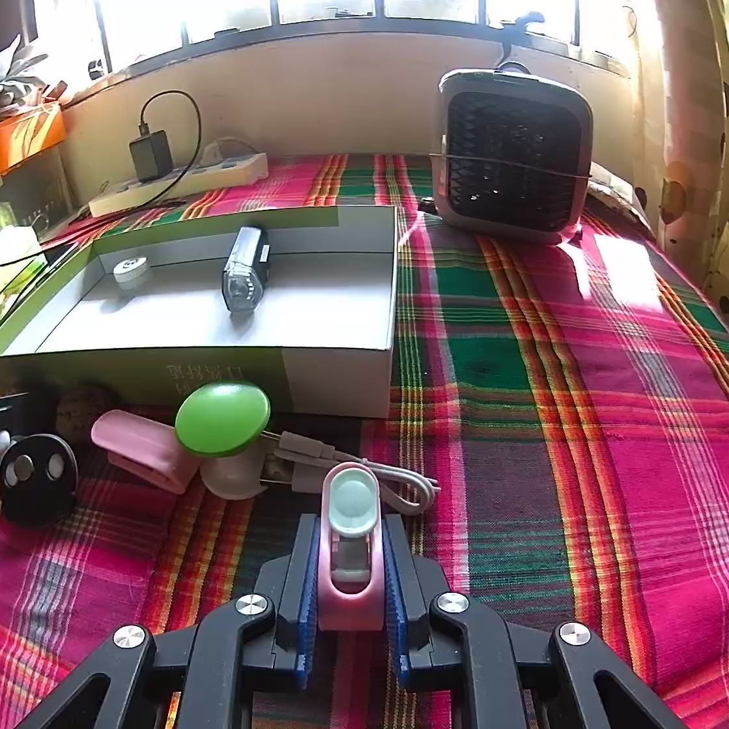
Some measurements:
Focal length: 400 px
> Pushing the small heater @ (513, 169) away from the pink clip @ (350, 590): right or left, camera view? Format: JSON
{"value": "right"}
> If the image's left-right axis were reversed, which side of the pink clip @ (350, 590) would the small heater @ (513, 169) be on: left or right? Format: JSON
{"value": "left"}
> To set a sponge in the opposite half of the image from the part of the box @ (187, 328), should the robot put it in the right or left half? Format: JSON
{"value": "right"}
